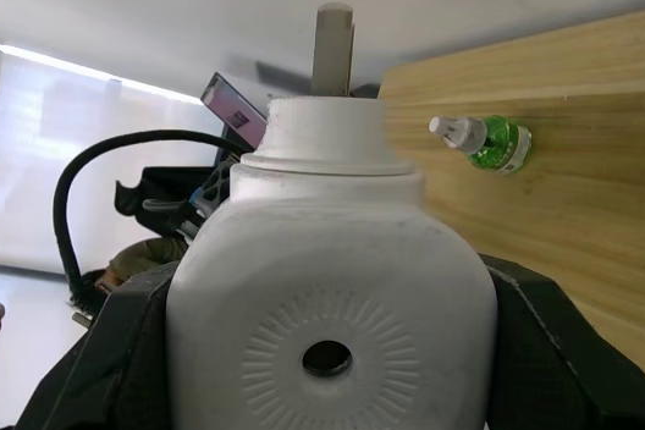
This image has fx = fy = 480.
Which object is larger in real-world size, the small white cap at pixel (464, 133) or the small green bottle?
=> small green bottle
In the camera's frame, what displacement brings the small white cap at pixel (464, 133) to where the small green bottle at pixel (494, 143) is? Give left/right, up/down and forward/back. (Unit: centimeters) Count right and up and forward as positive.
=> (2.8, -0.6, 1.2)
